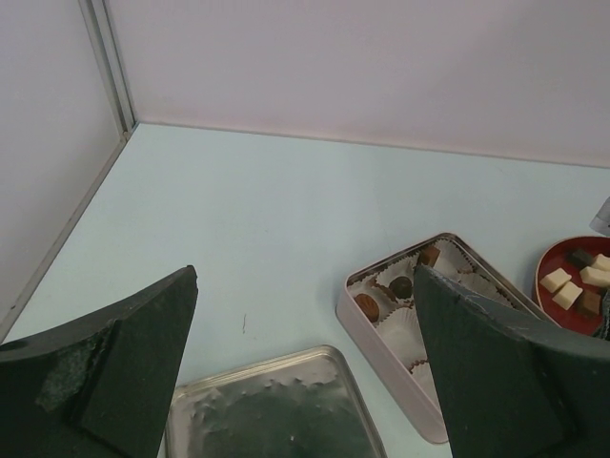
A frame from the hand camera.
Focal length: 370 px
- Depth difference? the spot at (30, 140) vs. the spot at (192, 411). In centimeters, please.
- about 9.9cm
- Depth difference? the spot at (416, 206) vs. the spot at (133, 271). In centimeters, please.
- about 13.8cm
- Depth difference? the spot at (214, 279) vs. the spot at (237, 426). In centimeters, please.
- about 11.1cm
- Depth to the spot at (119, 99), please. In centimeters, please.
- about 64.6cm
